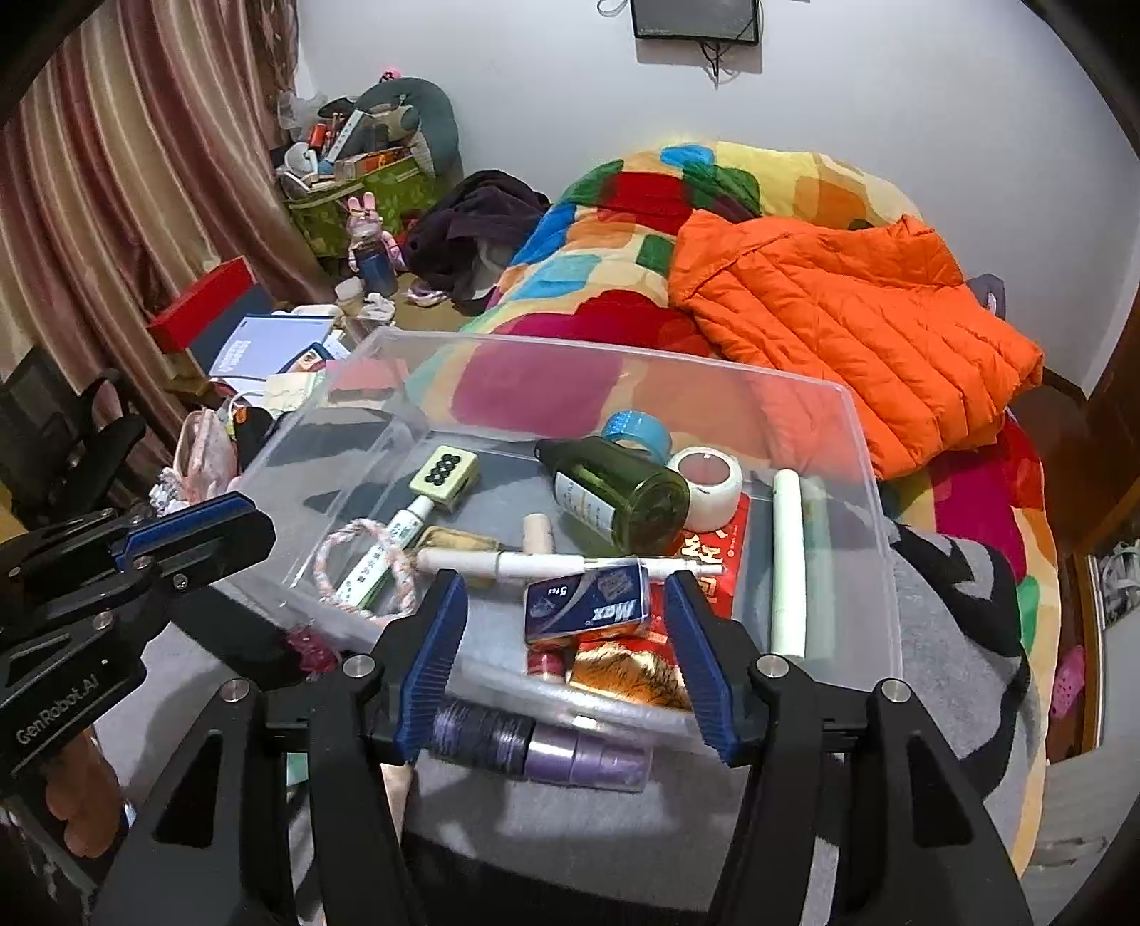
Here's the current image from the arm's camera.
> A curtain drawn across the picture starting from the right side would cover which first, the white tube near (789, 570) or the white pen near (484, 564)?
the white tube
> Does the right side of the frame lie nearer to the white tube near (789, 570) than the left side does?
yes
